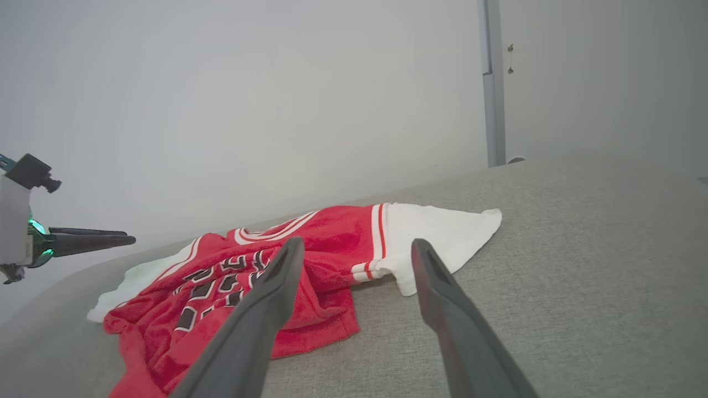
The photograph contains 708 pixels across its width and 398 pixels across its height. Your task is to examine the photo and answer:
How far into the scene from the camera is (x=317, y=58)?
473 mm

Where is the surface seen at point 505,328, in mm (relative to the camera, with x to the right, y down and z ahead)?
(103, 87, 183)

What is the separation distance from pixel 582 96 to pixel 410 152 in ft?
1.190

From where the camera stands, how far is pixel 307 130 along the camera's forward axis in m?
0.528

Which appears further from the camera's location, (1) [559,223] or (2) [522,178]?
(2) [522,178]

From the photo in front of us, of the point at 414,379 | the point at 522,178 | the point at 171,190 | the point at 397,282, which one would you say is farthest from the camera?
the point at 171,190

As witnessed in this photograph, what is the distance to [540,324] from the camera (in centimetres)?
17.8

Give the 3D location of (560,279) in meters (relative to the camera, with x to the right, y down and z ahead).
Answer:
(0.155, 0.060, 0.201)

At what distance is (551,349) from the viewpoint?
16.4cm

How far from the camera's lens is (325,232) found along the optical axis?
0.945 feet

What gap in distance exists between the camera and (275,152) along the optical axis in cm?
55.1

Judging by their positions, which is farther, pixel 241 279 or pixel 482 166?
pixel 482 166

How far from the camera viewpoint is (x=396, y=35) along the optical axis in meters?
0.452

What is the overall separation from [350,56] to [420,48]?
118 millimetres

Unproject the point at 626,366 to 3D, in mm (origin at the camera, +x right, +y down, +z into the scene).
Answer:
(154, 94, 146)

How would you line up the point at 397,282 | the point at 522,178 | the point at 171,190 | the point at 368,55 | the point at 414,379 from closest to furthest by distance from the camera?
the point at 414,379 < the point at 397,282 < the point at 522,178 < the point at 368,55 < the point at 171,190

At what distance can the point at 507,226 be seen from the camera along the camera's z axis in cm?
26.4

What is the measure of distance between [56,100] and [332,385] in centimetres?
74.4

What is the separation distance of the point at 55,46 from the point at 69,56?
1.17 inches

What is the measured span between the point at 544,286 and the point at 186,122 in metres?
0.612

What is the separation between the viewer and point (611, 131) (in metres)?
0.556

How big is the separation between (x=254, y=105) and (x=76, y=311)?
0.425 m

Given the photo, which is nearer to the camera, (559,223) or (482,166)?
(559,223)
